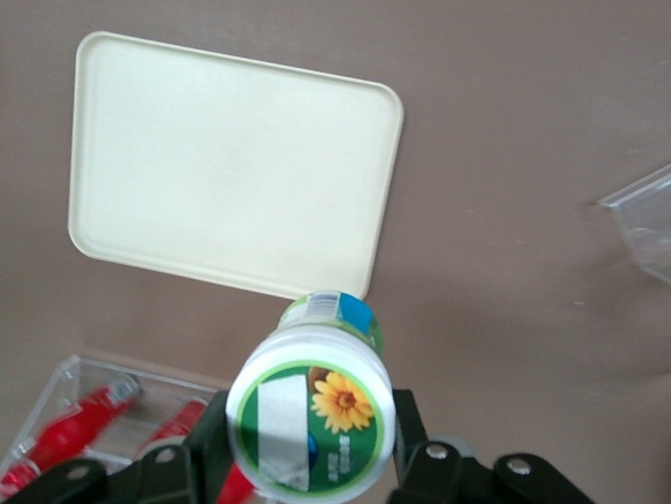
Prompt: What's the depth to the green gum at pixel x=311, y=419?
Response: Roughly 5.4in

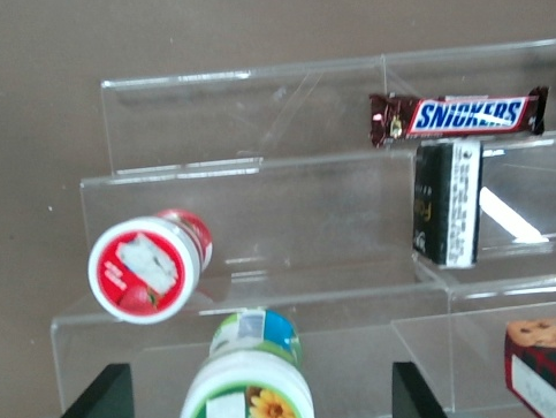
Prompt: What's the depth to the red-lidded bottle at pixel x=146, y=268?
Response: Roughly 9.0in

